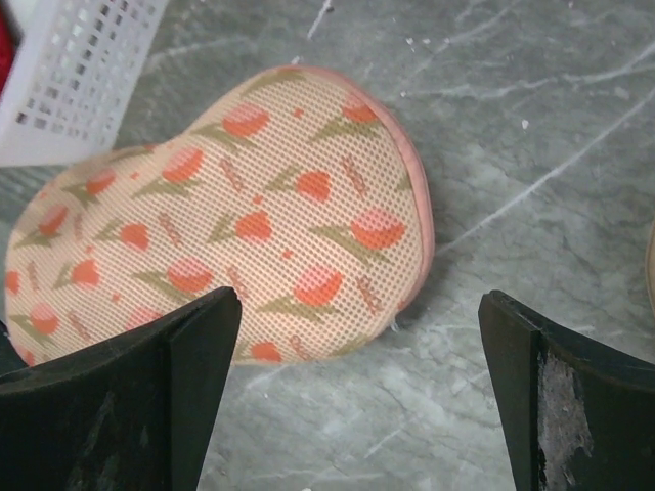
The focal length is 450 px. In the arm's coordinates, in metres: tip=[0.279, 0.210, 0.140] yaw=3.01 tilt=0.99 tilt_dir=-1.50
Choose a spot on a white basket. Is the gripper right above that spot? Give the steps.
White basket: at (52, 125)
Spot straight below the gripper: (419, 293)
Offset right in the picture ≈ -0.234 m
Offset up in the picture ≈ 0.107 m
Picture right, in the arm's axes = (cos(yaw), sin(yaw)) = (cos(3.01), sin(3.01)) = (-0.991, 0.131)
Picture up, in the arm's axes = (-sin(yaw), cos(yaw)) = (-0.131, -0.991)
Move = offset right × picture right + offset up × picture up = -0.234 × (-0.991, 0.131) + 0.107 × (-0.131, -0.991) = (0.218, -0.137) m
Target = tip + move = (0.279, 0.210) + (0.218, -0.137) = (0.497, 0.073) m
Distance to move = √(0.218² + (-0.137)²) = 0.257 m
Lined up (within 0.02 m)? 0.257 ≥ 0.02, so no
